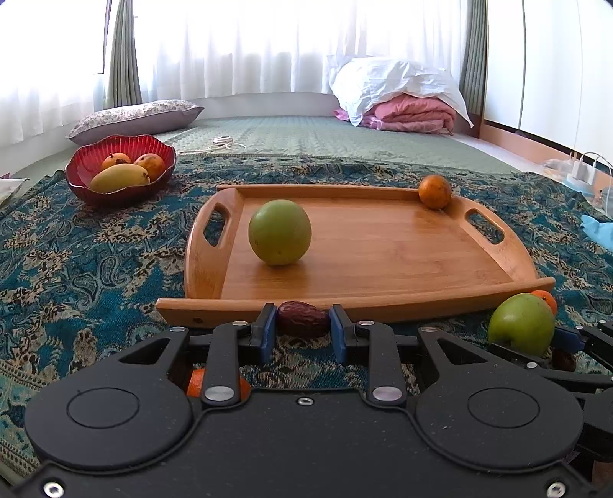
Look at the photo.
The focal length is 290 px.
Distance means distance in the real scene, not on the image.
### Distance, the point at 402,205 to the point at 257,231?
10.1 in

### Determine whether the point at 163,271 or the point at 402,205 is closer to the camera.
the point at 163,271

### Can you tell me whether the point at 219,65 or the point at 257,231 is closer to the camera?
the point at 257,231

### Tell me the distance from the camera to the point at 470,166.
30.2 in

